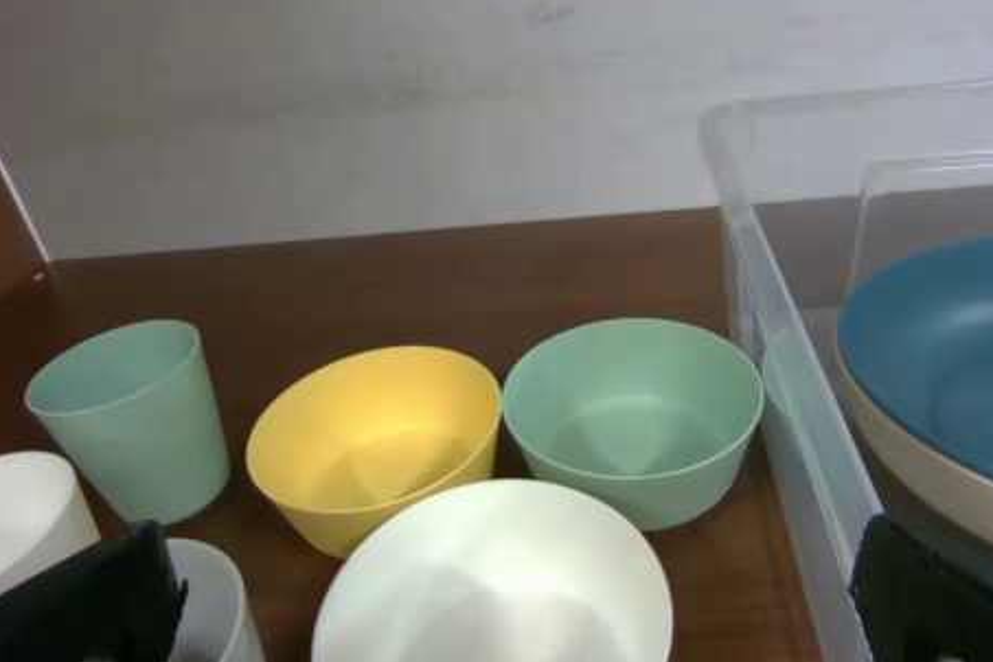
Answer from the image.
(1) Counting the pale green cup at (130, 452) and the mint cup at (636, 393), how many lie further right in the image than the mint cup at (636, 393): one or none?
Solution: None
(2) A tight bounding box around the mint cup at (636, 393) must grow to also include the pale green cup at (130, 452). Which side edge has to be pushed outward, the right or left one?
Solution: Left
